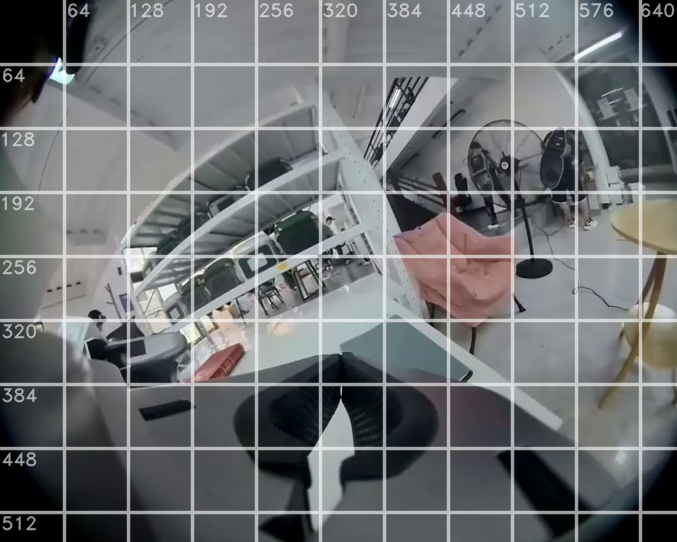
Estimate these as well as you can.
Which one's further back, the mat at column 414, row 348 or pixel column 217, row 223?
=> Pixel column 217, row 223 is the more distant one.
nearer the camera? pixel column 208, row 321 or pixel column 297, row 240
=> Pretty sure it's pixel column 297, row 240.
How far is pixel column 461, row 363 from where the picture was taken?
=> About 0.191 m from the camera.
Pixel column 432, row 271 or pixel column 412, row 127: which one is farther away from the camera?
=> Pixel column 412, row 127 is further away.
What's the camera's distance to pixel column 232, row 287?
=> Estimated at 1.083 m.
